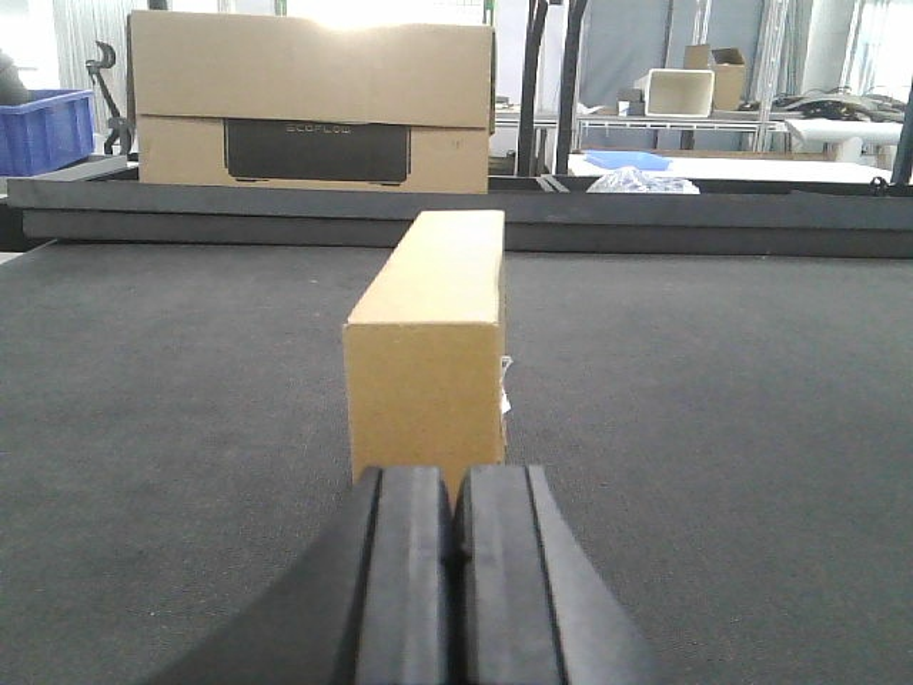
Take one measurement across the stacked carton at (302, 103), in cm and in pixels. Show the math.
True size ≈ 47.8 cm
Endpoints: (134, 97), (492, 111)
Size in the image = sqrt((492 - 134)^2 + (111 - 97)^2) = 358 px
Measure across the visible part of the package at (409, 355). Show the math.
True size ≈ 5.7 cm
Endpoints: (344, 355), (502, 355)
Size in the image = 502 - 344 = 158 px
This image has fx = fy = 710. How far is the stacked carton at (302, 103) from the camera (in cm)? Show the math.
Depth = focal length * true size / size in the image = 710 * 47.8 / 358 = 94.8 cm
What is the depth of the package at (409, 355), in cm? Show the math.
Depth = focal length * true size / size in the image = 710 * 5.7 / 158 = 25.6 cm
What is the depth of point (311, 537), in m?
0.376
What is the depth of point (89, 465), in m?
0.437
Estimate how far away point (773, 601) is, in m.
0.344
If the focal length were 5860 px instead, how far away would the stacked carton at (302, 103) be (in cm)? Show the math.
Depth = focal length * true size / size in the image = 5860 * 47.8 / 358 = 782.4 cm
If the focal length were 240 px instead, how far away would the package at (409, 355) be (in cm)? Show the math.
Depth = focal length * true size / size in the image = 240 * 5.7 / 158 = 8.7 cm
